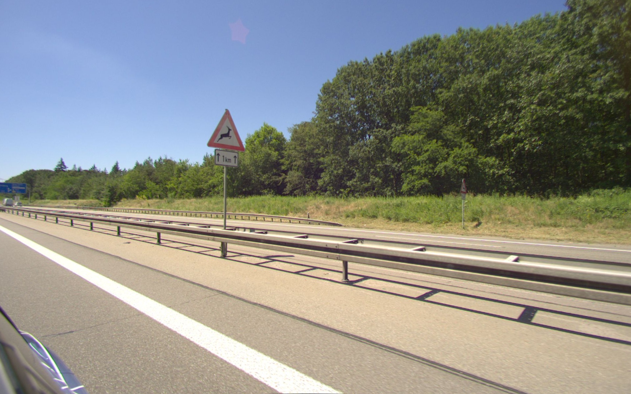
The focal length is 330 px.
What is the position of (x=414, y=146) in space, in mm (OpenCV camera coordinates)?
(11040, -5122, 34834)

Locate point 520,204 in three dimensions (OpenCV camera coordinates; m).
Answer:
(15.07, 0.57, 23.50)

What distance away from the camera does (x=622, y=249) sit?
14.3 meters

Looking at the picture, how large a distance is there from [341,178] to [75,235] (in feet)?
113

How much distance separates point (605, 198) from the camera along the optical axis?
71.9 ft

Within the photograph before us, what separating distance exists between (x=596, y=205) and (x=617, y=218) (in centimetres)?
142

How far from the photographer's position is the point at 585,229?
19108mm

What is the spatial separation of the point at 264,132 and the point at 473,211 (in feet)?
148

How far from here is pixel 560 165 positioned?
33.3m

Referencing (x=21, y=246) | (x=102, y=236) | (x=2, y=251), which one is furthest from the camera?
(x=102, y=236)

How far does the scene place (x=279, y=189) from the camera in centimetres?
6480

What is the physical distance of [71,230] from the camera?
16453 mm

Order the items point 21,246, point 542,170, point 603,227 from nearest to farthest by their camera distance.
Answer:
point 21,246 → point 603,227 → point 542,170

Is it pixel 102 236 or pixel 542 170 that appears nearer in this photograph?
pixel 102 236

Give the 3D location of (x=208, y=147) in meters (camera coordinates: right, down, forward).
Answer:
(-2.51, -1.16, 8.10)

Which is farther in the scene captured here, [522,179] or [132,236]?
[522,179]

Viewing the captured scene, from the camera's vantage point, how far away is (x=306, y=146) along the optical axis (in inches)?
1942

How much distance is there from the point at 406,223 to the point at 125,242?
20.5 metres

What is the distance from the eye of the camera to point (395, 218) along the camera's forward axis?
27.5 m

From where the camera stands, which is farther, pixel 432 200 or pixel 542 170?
pixel 542 170

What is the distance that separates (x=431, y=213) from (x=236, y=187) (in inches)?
1613

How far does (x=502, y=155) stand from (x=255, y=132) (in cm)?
4497

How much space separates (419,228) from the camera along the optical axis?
2467cm
